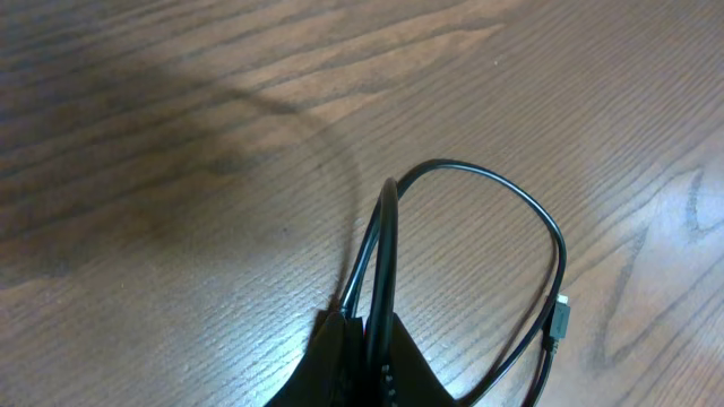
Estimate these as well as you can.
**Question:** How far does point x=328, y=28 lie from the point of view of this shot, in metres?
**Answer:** 0.206m or so.

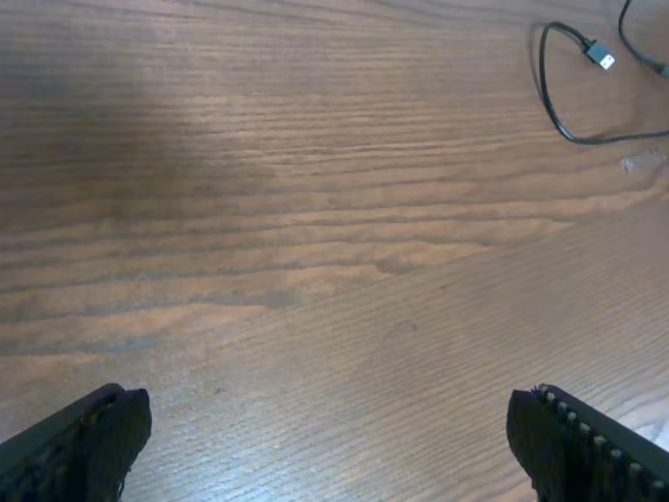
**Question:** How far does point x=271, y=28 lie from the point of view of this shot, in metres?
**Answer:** 0.307m or so.

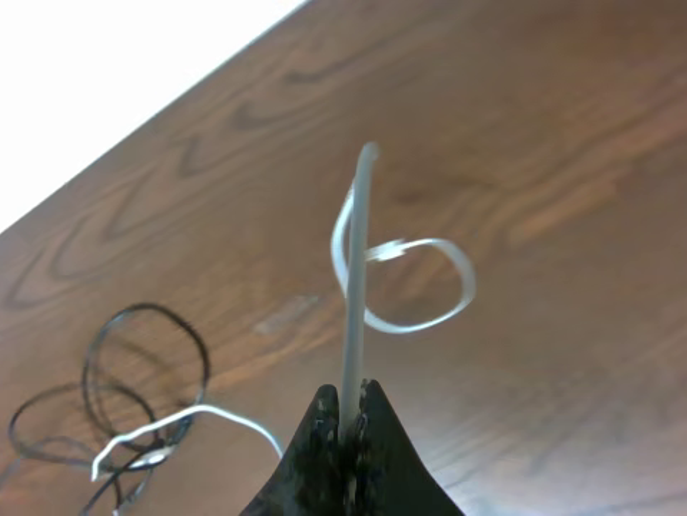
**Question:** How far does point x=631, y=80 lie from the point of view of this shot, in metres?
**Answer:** 0.399m or so.

